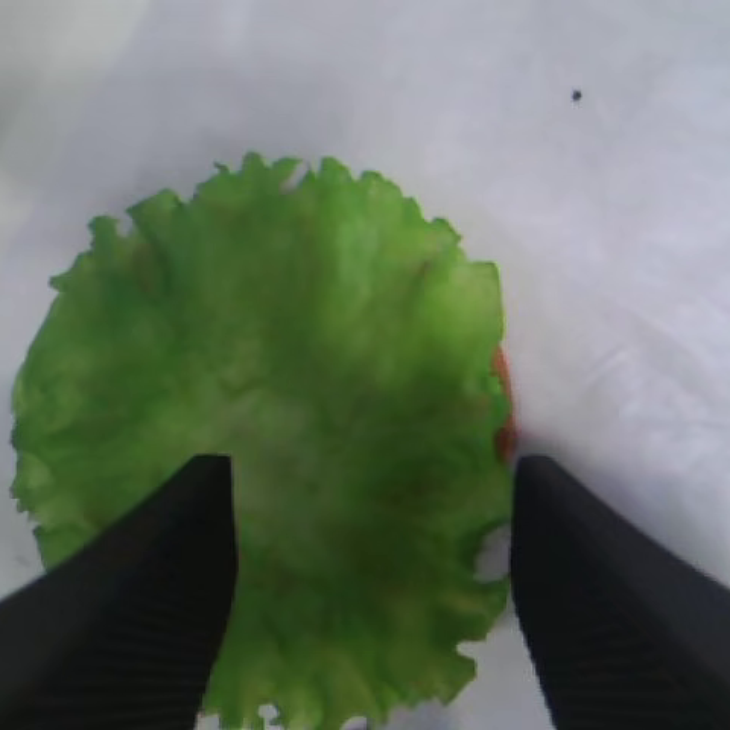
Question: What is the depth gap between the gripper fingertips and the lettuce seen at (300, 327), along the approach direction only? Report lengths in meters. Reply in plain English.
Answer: Looking down the gripper's axis, the fingertips are behind the lettuce seen at (300, 327) by 0.036 m.

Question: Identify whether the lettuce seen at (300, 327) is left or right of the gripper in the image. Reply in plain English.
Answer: To reach the lettuce seen at (300, 327), the hand has to go left.

